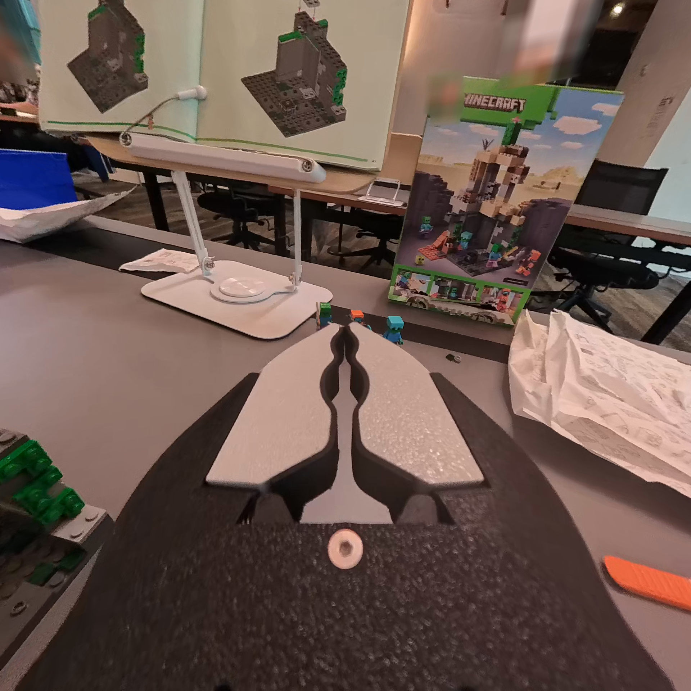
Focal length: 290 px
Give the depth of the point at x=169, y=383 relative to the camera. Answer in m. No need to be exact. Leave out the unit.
0.26
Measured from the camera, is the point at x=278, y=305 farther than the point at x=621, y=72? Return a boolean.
False
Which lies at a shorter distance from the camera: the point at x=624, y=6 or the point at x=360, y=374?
point at x=360, y=374
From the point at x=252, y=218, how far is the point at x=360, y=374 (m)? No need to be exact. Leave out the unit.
2.40
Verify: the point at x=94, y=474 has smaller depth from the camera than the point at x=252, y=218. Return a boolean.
True
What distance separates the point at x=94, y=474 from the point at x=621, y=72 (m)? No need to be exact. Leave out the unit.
7.21
